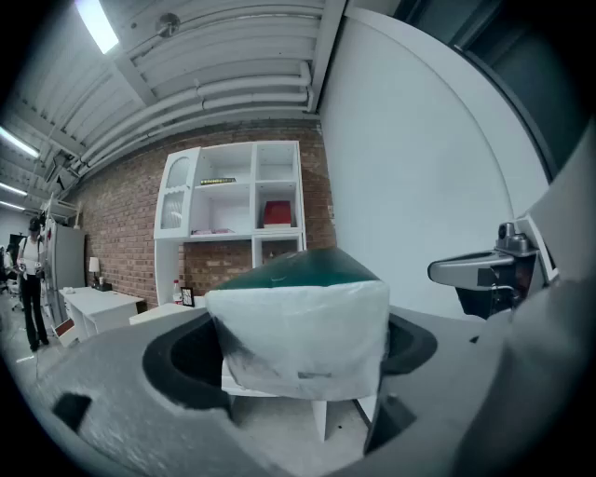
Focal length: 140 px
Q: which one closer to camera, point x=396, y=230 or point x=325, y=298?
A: Point x=325, y=298, by the look of it.
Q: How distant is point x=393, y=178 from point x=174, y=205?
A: I get 1230 millimetres.
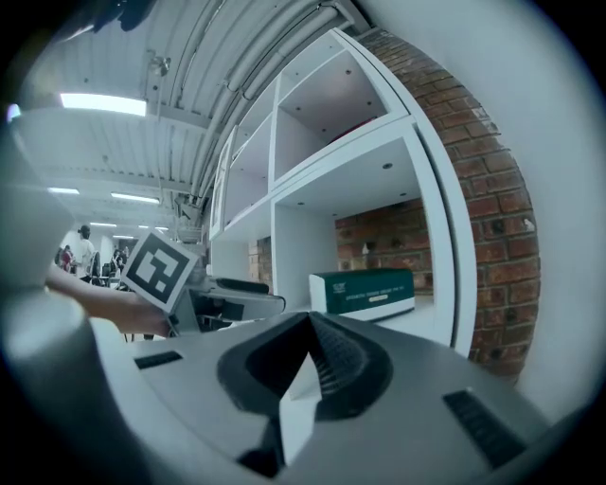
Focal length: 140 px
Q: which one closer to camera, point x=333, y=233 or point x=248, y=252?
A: Point x=333, y=233, by the look of it.
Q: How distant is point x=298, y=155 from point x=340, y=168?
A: I get 239 millimetres.
